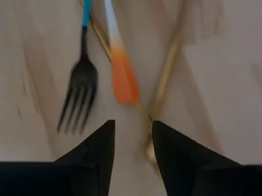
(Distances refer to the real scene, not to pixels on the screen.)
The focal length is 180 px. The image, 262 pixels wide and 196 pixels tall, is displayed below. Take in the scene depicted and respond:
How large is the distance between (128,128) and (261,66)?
0.12 meters

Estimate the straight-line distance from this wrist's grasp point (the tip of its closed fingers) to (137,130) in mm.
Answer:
41

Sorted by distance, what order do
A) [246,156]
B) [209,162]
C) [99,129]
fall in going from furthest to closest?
1. [246,156]
2. [99,129]
3. [209,162]

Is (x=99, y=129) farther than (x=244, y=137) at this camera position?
No

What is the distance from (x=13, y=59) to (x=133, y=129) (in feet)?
0.43

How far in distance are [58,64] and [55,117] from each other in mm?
49

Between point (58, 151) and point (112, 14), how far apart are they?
133 mm

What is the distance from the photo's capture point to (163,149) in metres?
0.09

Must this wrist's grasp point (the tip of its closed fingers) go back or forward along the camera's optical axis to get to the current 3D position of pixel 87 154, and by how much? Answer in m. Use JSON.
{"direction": "back", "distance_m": 0.047}

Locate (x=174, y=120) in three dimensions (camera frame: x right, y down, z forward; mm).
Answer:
(36, 19, 150)

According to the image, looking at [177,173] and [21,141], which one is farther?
[21,141]

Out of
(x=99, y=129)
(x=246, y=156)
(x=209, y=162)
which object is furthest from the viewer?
(x=246, y=156)

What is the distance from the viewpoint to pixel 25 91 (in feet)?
0.52

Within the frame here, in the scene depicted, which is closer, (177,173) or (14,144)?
(177,173)

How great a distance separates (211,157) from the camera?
0.210 ft

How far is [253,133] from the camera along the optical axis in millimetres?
146

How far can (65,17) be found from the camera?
6.51 inches

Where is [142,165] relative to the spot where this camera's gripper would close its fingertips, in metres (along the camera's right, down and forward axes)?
(0.005, 0.036, 0.037)

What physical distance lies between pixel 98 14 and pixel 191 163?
0.499 ft

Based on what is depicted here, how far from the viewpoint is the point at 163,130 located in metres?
0.09

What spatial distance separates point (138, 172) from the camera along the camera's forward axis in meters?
0.15

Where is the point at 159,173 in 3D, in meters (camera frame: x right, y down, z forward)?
(0.023, 0.062, 0.145)

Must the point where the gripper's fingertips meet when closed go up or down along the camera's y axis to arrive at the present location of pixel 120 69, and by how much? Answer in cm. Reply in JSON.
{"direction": "up", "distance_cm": 4.5}

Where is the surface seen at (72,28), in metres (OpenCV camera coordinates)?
(-0.055, -0.066, 0.164)

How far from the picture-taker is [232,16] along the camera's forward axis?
15.8 cm

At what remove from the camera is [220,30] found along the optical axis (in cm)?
15.7
